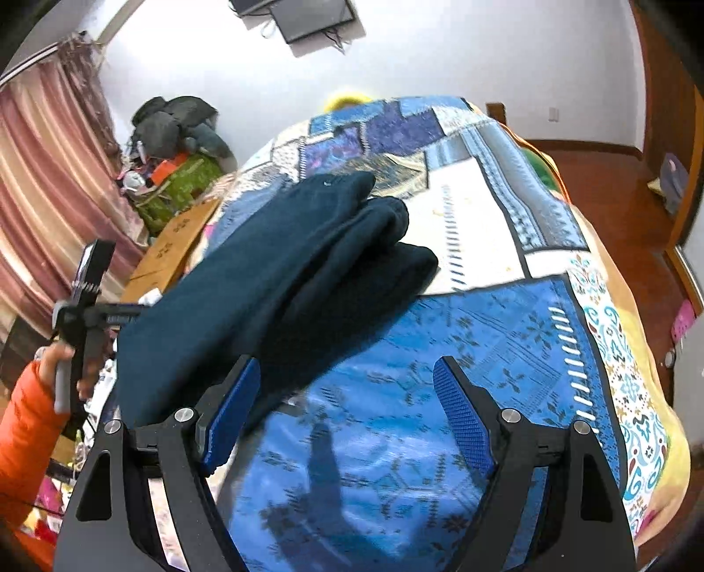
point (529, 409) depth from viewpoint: 12 cm.
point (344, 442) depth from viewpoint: 14 cm.
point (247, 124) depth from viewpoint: 144 cm.
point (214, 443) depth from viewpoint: 6 cm.
